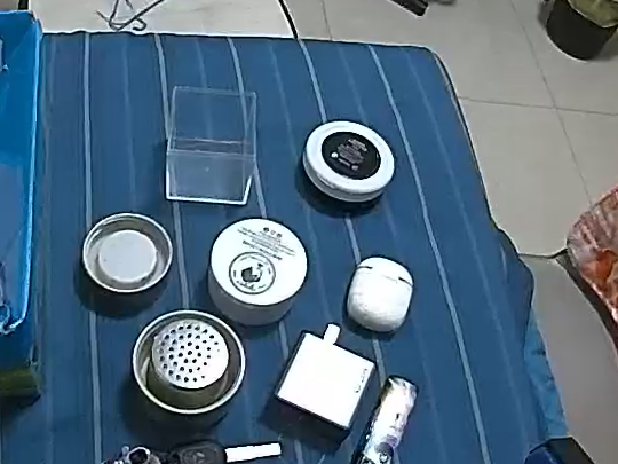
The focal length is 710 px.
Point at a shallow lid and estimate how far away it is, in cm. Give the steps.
Location: (126, 250)
Edges: (81, 254), (173, 254)
Size in the image = 173 - 81 = 92 px
True size ≈ 6.5 cm
Distance = focal length × true size / size in the image = 710 × 6.5 / 92 = 50.2 cm
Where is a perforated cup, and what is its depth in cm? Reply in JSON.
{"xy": [189, 364], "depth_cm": 42.1}
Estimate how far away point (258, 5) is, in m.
1.091
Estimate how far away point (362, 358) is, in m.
0.487
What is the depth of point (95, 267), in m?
0.485
